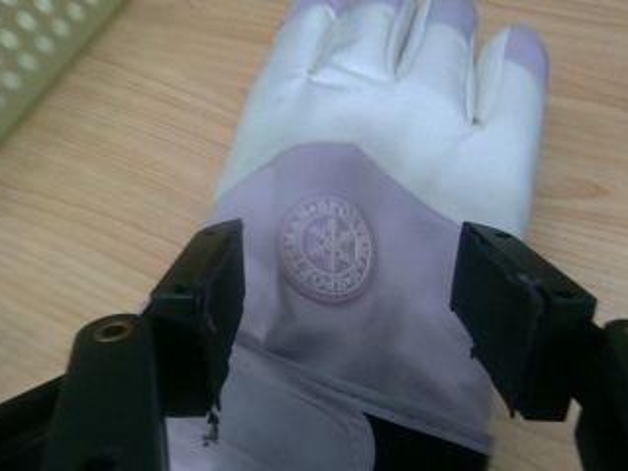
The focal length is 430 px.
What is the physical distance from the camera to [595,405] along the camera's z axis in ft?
0.204

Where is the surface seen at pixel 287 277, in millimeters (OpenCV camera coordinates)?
(-7, 10, 105)

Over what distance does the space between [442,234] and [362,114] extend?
0.045 metres

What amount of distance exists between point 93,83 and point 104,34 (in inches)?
1.73

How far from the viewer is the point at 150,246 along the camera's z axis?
0.676 ft

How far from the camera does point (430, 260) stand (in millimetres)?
104

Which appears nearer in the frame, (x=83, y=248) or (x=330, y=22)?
(x=330, y=22)

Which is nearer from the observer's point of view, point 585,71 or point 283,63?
point 283,63

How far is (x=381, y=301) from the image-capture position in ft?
0.372

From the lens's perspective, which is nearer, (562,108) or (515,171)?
(515,171)

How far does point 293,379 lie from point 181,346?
0.032m

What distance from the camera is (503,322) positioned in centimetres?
7.7

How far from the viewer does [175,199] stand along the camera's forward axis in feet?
0.711

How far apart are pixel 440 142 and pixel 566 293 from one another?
0.074 m

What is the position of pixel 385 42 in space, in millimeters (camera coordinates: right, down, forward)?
(25, -68, 150)

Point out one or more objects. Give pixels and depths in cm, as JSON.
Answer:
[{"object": "round snowflake badge", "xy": [324, 246], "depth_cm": 11.6}, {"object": "top glove", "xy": [383, 148], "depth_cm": 13.0}]

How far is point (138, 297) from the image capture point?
195 millimetres

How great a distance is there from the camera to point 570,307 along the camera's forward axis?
0.215 ft
